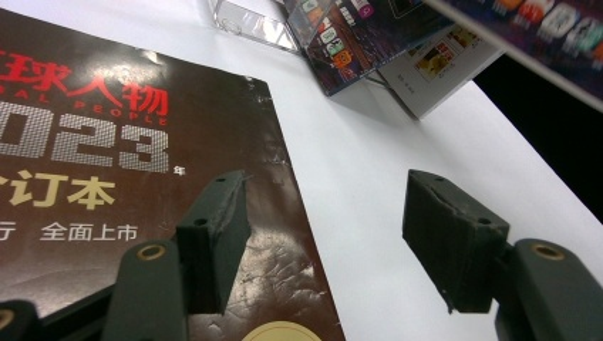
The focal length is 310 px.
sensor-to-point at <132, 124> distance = 0.130 meters
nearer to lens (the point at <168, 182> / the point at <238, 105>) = The point at <168, 182>
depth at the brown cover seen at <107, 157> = 0.115 meters
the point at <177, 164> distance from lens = 0.130 meters
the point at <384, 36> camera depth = 0.230 meters
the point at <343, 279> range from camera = 0.141 meters
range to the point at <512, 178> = 0.369 meters
